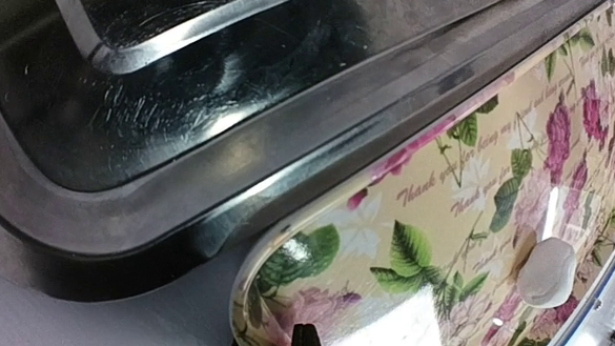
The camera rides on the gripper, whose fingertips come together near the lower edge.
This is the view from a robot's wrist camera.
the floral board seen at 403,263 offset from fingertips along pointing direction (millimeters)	21
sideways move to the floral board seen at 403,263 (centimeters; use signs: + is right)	4.1
